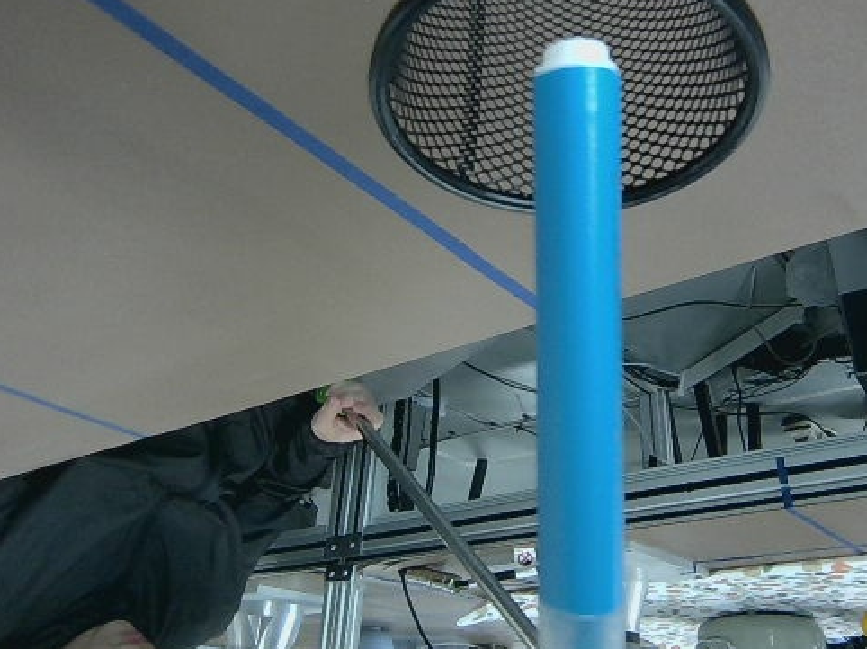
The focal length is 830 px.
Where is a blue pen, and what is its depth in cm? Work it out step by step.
Position in the image: (581, 340)
Edges: (538, 368), (621, 368)
Span in the image = 621 - 538 = 83 px
Actual span ≈ 1.2 cm
Distance = focal length × actual span / span in the image = 830 × 1.2 / 83 = 12.0 cm
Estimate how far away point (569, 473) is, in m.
0.12
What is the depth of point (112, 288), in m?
0.49
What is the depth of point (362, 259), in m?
0.45
